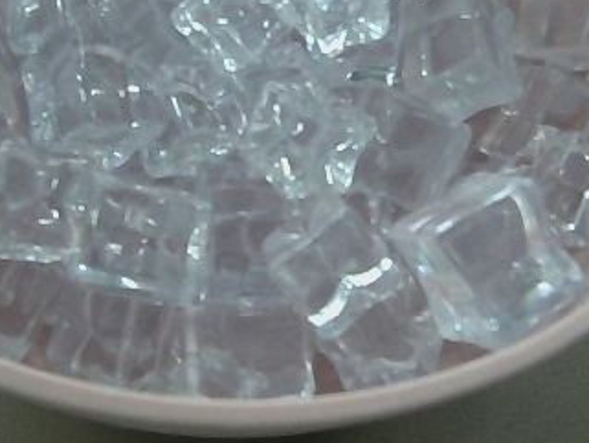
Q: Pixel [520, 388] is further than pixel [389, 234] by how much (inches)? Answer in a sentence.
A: It's 2.2 inches farther away.
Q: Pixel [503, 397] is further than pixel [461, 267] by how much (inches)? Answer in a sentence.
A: It's 2.7 inches farther away.
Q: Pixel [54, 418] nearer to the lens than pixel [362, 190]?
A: No.
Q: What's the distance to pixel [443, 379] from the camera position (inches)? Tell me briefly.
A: Close to 4.9 inches.
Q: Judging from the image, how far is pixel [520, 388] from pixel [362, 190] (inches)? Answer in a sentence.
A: I get 3.2 inches.
